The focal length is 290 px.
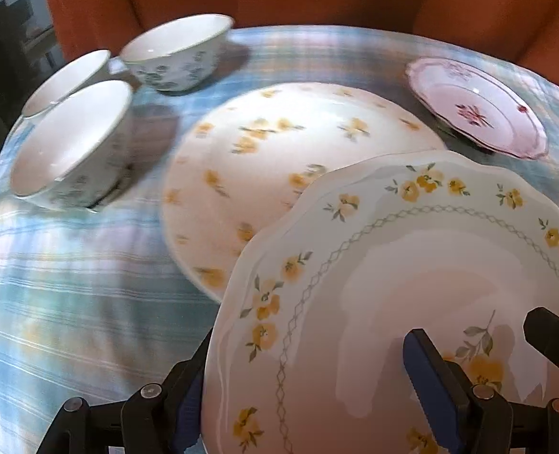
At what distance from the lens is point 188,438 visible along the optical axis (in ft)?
0.210

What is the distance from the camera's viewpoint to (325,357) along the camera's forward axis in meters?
0.104

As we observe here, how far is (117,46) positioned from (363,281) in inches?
20.71

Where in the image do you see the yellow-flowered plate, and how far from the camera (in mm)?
(276,160), 227 mm

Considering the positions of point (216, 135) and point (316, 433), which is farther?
point (216, 135)

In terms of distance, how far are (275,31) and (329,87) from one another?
209 mm

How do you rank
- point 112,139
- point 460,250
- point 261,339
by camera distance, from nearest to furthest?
point 261,339
point 460,250
point 112,139

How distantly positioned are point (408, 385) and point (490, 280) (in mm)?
66

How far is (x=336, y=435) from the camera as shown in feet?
0.295

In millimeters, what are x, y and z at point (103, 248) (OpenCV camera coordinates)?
(-142, 14, 205)

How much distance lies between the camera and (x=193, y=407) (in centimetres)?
7.2

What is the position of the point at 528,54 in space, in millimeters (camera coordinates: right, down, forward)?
(425, -334, 314)

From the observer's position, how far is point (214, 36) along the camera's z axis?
0.235 m

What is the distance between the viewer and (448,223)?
0.399 feet

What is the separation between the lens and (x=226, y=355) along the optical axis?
0.086 meters

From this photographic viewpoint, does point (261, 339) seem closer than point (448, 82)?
Yes

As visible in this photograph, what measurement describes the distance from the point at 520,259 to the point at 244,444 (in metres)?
0.150

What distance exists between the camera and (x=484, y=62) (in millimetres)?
325
